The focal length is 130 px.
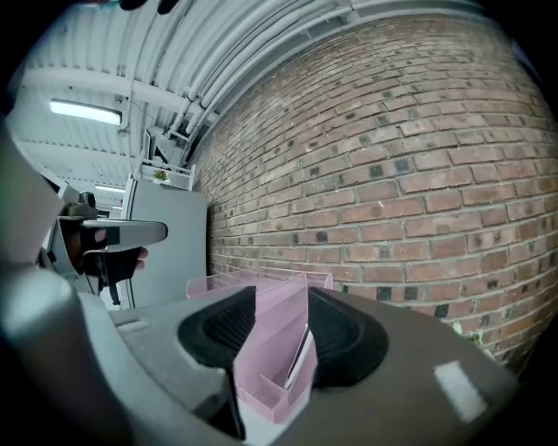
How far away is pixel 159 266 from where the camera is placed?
2.014ft

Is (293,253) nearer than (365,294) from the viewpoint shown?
No

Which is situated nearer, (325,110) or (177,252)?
(325,110)

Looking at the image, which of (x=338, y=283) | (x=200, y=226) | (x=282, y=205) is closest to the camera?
(x=338, y=283)

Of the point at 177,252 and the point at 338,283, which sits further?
the point at 177,252

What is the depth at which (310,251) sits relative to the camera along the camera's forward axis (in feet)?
1.463

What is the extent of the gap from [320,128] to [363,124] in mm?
167

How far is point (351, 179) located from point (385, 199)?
0.393 feet

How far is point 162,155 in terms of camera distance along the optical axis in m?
1.466

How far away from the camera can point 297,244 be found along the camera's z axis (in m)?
0.483

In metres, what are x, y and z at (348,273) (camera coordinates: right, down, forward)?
(0.215, 0.151, 0.357)

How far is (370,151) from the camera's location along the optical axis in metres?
0.333

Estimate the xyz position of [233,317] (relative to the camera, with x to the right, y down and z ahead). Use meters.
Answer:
(-0.028, 0.059, 0.070)

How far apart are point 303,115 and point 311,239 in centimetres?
55.9

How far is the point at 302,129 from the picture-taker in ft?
1.644

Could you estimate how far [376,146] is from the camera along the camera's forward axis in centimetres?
32.0

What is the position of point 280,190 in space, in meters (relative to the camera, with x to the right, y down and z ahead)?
(0.013, -0.144, 0.559)

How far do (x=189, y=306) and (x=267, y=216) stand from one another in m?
0.546

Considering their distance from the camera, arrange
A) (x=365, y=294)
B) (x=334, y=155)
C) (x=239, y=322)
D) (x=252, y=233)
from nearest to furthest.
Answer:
(x=239, y=322)
(x=365, y=294)
(x=334, y=155)
(x=252, y=233)

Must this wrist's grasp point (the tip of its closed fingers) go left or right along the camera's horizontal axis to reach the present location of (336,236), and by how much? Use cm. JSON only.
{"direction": "right", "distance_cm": 19.4}

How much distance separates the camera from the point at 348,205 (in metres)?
0.378

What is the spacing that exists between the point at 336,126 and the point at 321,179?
0.729 feet

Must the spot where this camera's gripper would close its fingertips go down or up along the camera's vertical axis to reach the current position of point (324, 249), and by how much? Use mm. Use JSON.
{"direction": "down", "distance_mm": 33}

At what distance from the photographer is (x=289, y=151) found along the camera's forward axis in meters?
0.539

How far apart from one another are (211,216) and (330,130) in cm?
99.7

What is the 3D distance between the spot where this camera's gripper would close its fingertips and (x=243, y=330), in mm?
41

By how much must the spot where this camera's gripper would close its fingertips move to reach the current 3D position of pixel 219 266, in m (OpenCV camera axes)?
(-0.405, 0.257, 0.759)
